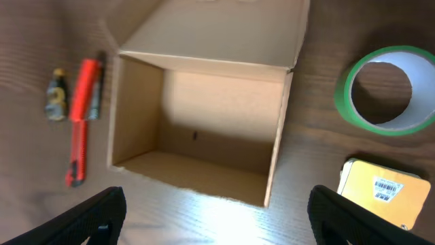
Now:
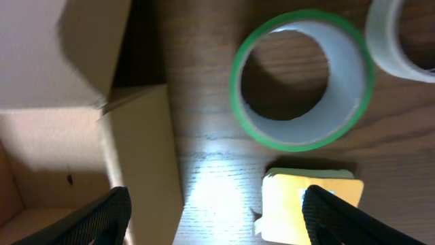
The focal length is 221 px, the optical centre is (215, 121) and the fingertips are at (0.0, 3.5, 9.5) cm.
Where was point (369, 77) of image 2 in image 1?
out of view
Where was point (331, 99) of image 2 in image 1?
[412, 112]
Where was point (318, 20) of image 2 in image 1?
[414, 53]
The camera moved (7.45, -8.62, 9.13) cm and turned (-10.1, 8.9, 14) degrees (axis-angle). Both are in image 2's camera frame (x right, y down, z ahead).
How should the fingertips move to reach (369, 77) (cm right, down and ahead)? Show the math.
Match in image 1: out of view, so can't triangulate
Estimated depth ≈ 13.2 cm
Right of the camera = (x - centre x) · depth / focal length = (369 - 215) · 13.2 / 221 = 9.2 cm
Down from the camera = (y - centre y) · depth / focal length = (77 - 121) · 13.2 / 221 = -2.6 cm
From the fingertips = (right, down, depth) - fingertips = (9.2, -2.6, 13.2) - (0.0, 3.5, 9.5) = (9.2, -6.1, 3.7) cm
Between the fingers? no
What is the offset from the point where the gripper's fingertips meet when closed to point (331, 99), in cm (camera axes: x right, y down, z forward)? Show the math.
Match in image 1: (412, 112)
Lens distortion: small
Without the rotation = (412, 112) rotated by (10.1, -8.9, -14) degrees = (352, 35)
Shift in y = 35 - 99 = -64 px
Pixels from centre = 35 - 121 = -86 px
Depth = (focal length · move down - pixels from centre · move ahead) / shift = (221 · (-8.62) - (-86) · 9.13) / (-64) = (-1905.02 - (-785.18)) / (-64) = -1119.84 / (-64) = 17.5 cm
Right of the camera = (x - centre x) · depth / focal length = (331 - 215) · 17.5 / 221 = 9.2 cm
Down from the camera = (y - centre y) · depth / focal length = (99 - 121) · 17.5 / 221 = -1.7 cm
From the fingertips = (right, down, depth) - fingertips = (9.2, -1.7, 17.5) - (0.0, 3.5, 9.5) = (9.2, -5.2, 8.0) cm
Between the fingers? no
